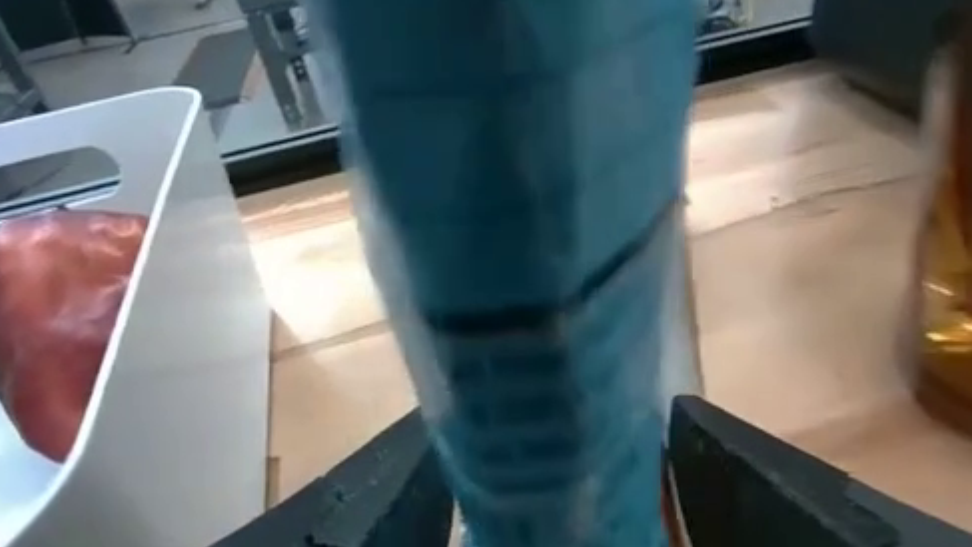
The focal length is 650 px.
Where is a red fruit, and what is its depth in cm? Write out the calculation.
Position in the image: (58, 254)
Opposite edges: (6, 413), (72, 211)
Size in the image = sqrt((72 - 6)^2 + (413 - 211)^2) = 213 px
Actual size: about 5.9 cm
Depth = focal length * actual size / size in the image = 650 * 5.9 / 213 = 18.0 cm
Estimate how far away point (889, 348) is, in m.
0.186
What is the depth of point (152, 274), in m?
0.130
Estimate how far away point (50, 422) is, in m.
0.161
